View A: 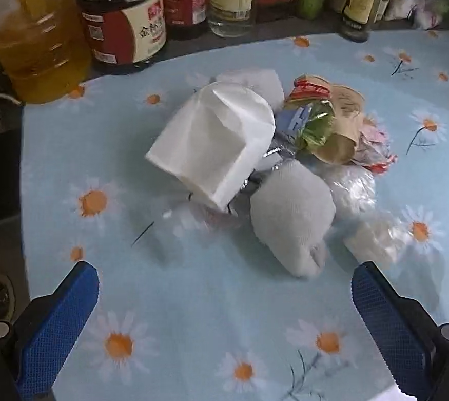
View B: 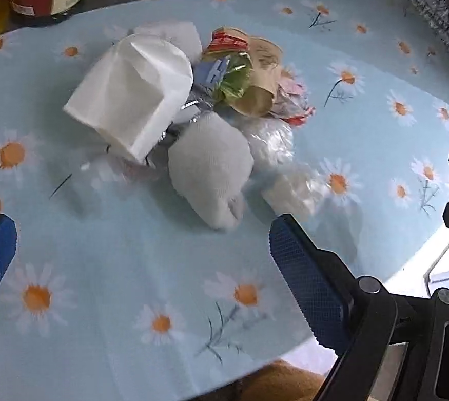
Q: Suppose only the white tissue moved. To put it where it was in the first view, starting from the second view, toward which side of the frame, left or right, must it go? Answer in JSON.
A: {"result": "right"}
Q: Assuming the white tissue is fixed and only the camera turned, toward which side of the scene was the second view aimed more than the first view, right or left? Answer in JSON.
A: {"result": "right"}
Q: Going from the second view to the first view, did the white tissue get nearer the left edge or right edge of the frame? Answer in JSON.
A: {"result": "right edge"}
